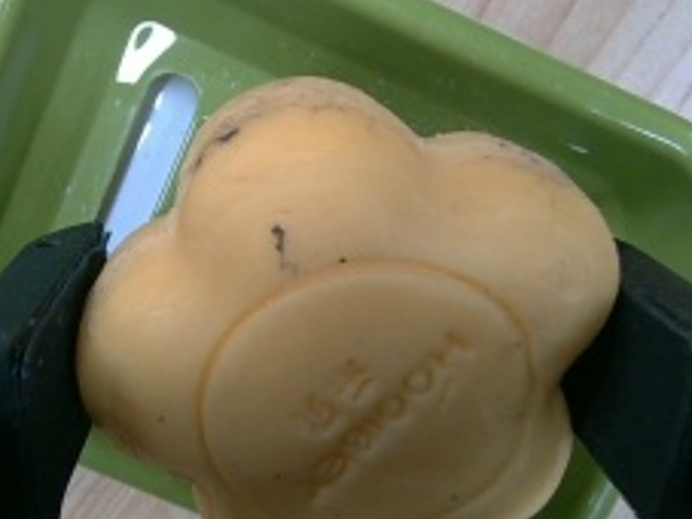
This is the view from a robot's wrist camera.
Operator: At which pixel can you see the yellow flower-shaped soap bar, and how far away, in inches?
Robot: [349, 337], 2.6 in
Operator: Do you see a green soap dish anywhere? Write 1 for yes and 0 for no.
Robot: 1
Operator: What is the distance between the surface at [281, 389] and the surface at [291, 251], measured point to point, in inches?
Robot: That's roughly 0.6 in.
